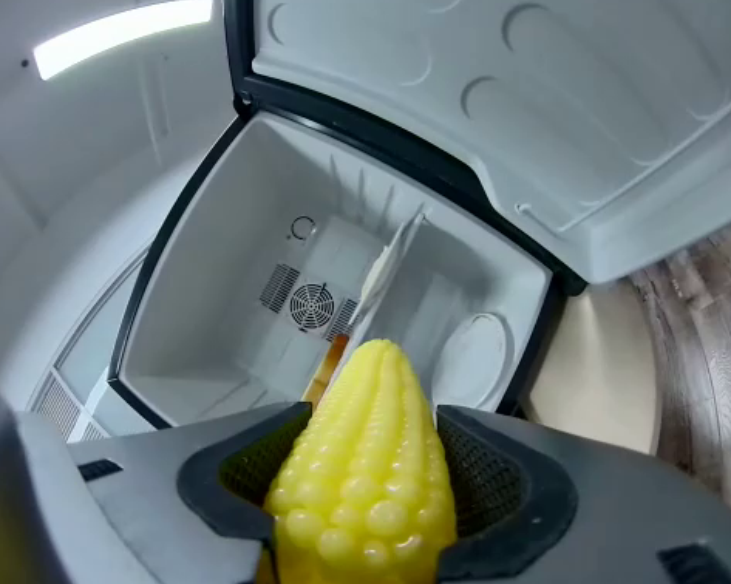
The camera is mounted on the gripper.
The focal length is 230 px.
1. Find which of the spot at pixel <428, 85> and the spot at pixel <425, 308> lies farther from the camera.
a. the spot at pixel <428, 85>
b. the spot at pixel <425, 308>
b
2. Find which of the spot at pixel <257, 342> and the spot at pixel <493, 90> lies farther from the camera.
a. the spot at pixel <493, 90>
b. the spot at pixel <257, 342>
b
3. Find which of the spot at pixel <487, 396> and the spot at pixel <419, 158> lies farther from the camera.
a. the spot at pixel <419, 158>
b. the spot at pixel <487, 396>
b
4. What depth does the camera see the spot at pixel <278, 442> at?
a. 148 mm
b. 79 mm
b
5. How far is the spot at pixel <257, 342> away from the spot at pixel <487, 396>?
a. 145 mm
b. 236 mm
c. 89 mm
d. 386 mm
d
